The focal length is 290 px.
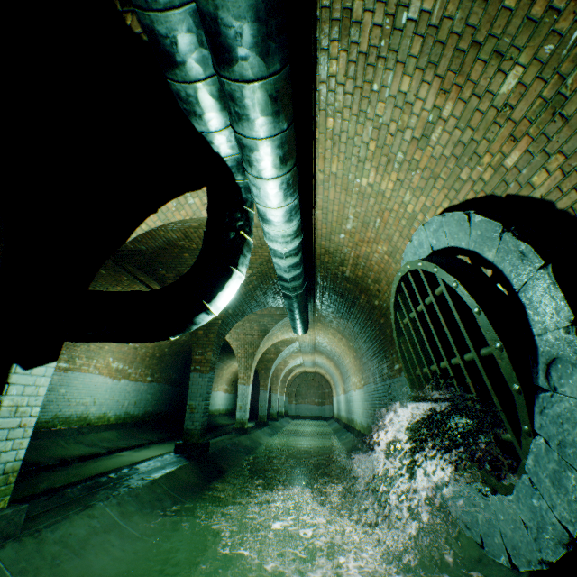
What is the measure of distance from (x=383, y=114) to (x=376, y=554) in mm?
4819

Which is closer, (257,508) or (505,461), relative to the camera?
(505,461)

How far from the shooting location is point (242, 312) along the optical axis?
8.49 meters

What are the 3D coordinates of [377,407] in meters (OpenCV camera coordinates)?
(2.65, 3.53, 8.60)

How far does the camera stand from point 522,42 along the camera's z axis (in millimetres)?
1949

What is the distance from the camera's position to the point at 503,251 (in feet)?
7.69

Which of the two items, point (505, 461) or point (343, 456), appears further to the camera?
point (343, 456)

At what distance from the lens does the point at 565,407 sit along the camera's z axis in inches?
71.6

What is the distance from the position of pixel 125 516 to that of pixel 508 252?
4.92m

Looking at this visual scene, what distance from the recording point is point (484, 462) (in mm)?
3070

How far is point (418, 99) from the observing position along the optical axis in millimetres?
2764

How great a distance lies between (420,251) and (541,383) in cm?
212

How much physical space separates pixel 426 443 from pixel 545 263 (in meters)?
3.14

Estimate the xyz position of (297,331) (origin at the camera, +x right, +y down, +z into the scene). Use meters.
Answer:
(0.29, 1.43, 9.63)

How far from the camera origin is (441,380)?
3.44 meters

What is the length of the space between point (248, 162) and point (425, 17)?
6.04 ft

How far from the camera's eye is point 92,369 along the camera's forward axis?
1002 cm

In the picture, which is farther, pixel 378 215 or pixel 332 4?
pixel 378 215

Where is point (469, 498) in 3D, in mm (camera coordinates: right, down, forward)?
(1845, 2140, 2945)

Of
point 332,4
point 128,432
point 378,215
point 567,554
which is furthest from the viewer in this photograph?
point 128,432

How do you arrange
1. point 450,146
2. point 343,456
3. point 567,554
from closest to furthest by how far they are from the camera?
point 567,554
point 450,146
point 343,456

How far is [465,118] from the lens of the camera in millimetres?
2561

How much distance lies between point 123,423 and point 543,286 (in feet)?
45.4
